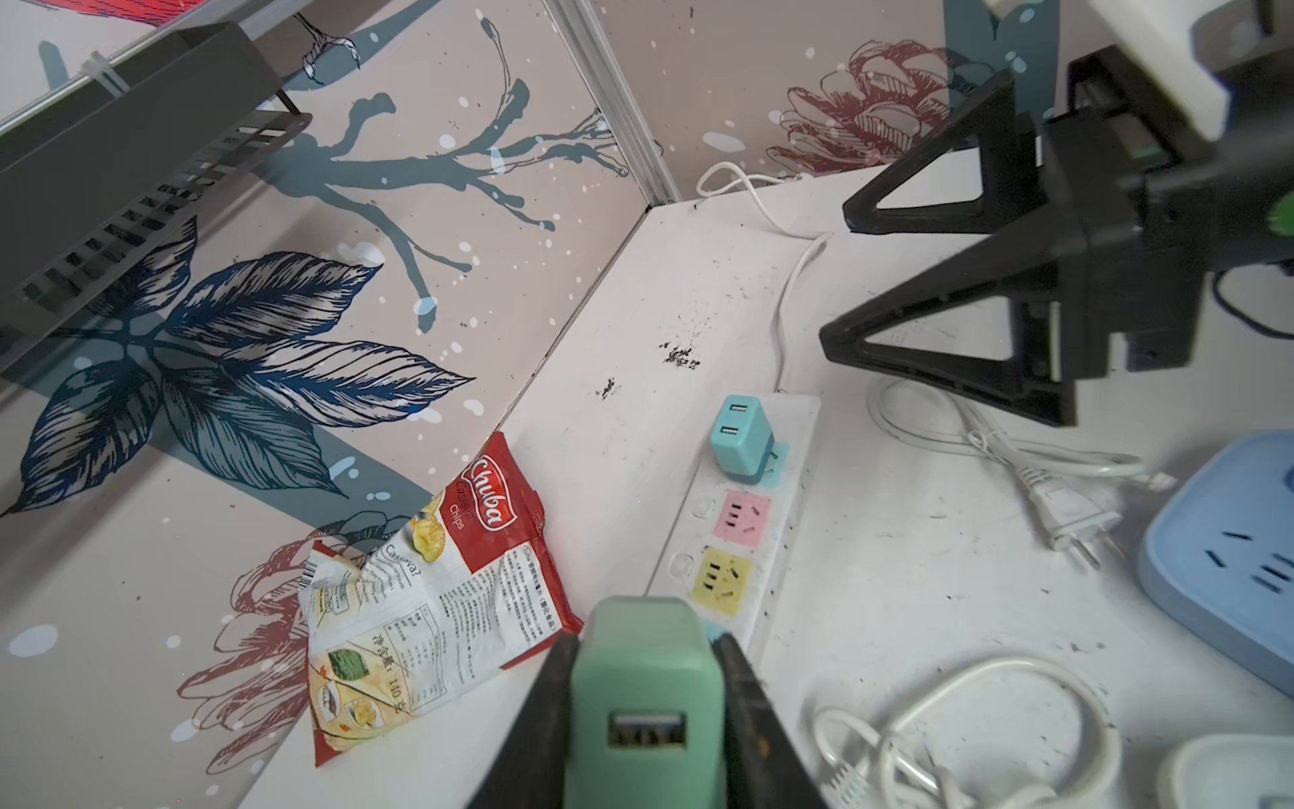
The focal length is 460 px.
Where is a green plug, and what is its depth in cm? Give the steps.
Location: (644, 754)
Edges: (571, 703), (724, 703)
Span in pixels = 724 - 571 = 153 px
Real span ~ 2.5 cm
Distance = focal length * real span / span in pixels = 460 * 2.5 / 153 = 7.5 cm
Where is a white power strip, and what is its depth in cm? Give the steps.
Location: (721, 565)
Edges: (684, 499), (794, 531)
Span in pixels = sqrt((794 - 684)**2 + (531 - 499)**2) = 115 px
Real span ~ 8.0 cm
Distance = focal length * real span / span in pixels = 460 * 8.0 / 115 = 32.0 cm
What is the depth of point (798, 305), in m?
0.449
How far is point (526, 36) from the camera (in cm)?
59.7
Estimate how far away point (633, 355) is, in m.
0.535
